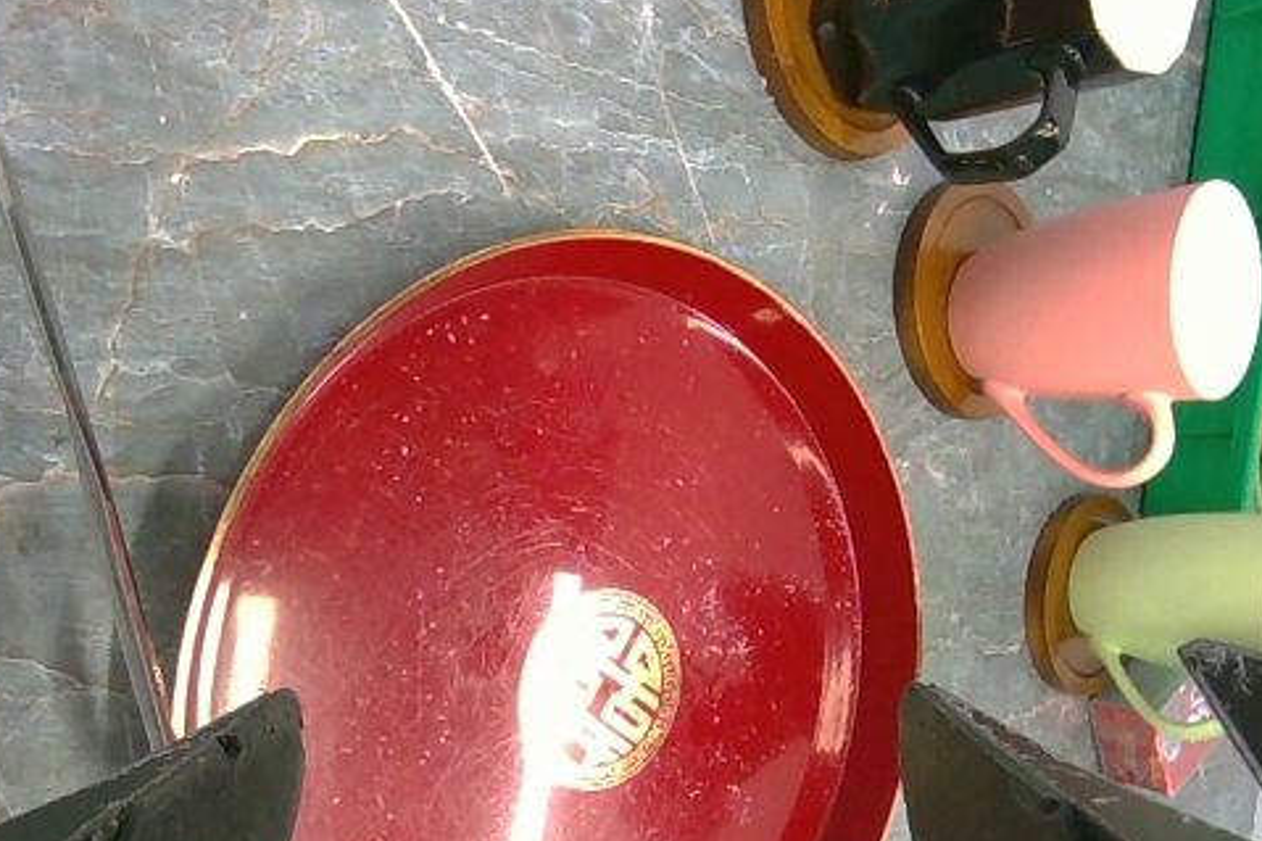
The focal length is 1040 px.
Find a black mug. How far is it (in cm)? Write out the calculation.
Pixel: (939, 32)
Opposite edges: (828, 61), (1173, 61)
Size in pixels = 1173 - 828 = 345 px
Physical size ≈ 12.0 cm
Depth = focal length · physical size / size in pixels = 1040 · 12.0 / 345 = 36.2 cm
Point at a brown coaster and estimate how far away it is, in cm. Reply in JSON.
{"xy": [955, 220], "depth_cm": 45.4}
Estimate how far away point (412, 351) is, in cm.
30.5
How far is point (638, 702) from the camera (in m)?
0.371
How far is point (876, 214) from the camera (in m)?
0.436
